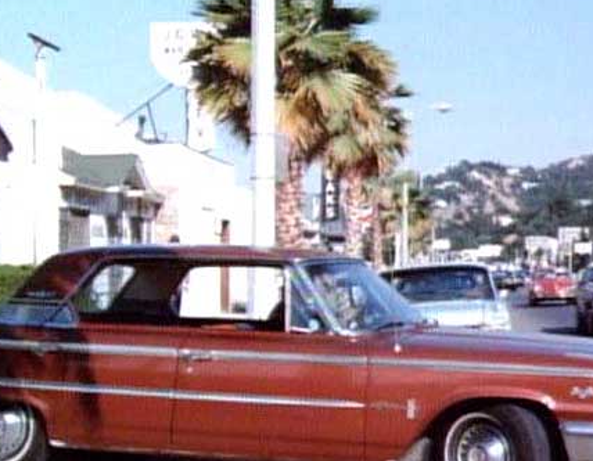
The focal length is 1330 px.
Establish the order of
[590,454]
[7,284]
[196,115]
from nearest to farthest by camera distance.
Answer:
[590,454] < [7,284] < [196,115]

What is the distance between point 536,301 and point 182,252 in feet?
132

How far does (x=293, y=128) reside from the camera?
20.9 meters

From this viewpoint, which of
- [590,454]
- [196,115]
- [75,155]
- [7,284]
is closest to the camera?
[590,454]

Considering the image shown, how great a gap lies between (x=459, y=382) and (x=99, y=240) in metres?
21.7

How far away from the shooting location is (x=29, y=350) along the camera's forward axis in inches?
352

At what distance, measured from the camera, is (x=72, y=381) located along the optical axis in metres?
8.85

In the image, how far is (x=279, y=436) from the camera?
834cm

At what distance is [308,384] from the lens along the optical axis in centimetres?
827

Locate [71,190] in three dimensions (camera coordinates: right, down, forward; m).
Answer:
(-4.54, -0.81, 27.12)

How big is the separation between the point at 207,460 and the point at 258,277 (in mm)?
2961

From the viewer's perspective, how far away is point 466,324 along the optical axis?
15.3 metres

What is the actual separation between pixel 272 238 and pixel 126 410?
5.47 meters

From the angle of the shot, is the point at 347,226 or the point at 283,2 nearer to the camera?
the point at 283,2

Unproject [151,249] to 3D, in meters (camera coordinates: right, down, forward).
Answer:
(-1.01, 0.14, 9.37)

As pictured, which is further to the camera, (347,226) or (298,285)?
(347,226)

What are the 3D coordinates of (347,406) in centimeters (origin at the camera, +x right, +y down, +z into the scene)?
(31, 109, 821)

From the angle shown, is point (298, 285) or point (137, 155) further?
point (137, 155)

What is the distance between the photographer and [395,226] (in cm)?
7277

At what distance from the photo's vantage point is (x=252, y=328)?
362 inches

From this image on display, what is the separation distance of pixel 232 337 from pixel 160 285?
1229 millimetres

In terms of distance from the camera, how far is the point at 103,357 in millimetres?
8749

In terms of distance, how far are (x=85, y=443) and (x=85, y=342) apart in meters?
0.68
